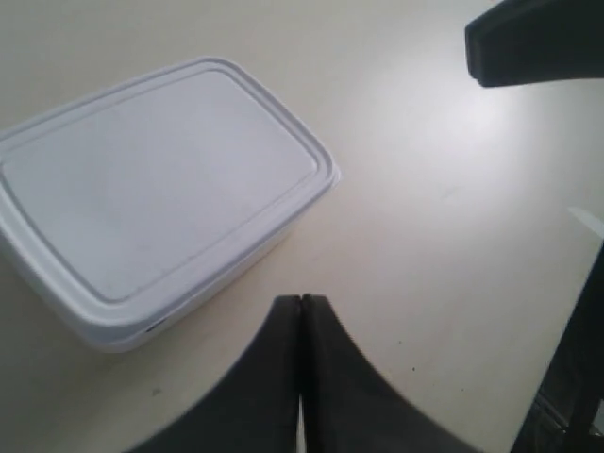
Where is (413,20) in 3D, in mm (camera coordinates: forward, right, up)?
(554, 134, 219)

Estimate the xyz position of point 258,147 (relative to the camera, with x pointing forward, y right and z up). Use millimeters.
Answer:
(283, -26, 35)

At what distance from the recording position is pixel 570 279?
0.398 m

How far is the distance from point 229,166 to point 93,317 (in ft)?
0.353

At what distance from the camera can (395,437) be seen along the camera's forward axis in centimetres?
6.2

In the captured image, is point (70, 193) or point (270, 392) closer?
point (270, 392)

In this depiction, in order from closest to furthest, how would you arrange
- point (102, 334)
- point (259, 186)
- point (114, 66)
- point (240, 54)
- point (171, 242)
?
point (102, 334) < point (171, 242) < point (259, 186) < point (114, 66) < point (240, 54)

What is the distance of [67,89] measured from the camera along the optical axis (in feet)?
1.152

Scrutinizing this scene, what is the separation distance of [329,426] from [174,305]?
0.558 feet

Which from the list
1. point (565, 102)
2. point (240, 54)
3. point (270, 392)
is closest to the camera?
point (270, 392)

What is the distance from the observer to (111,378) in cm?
25.6

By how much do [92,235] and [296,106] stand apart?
23.9 cm

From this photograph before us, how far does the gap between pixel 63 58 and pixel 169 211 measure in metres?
0.207

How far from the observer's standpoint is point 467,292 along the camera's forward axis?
1.178 ft

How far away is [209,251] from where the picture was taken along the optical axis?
0.238 metres

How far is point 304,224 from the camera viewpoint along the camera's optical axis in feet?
1.142

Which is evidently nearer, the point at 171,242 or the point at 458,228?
the point at 171,242

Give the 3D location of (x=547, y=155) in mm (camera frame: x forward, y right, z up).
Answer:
(486, 257, 52)

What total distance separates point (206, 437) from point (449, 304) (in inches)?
12.44

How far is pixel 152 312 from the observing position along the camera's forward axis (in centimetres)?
21.4

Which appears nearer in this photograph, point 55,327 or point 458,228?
point 55,327

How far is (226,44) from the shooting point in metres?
0.432

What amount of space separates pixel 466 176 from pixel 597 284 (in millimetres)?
143
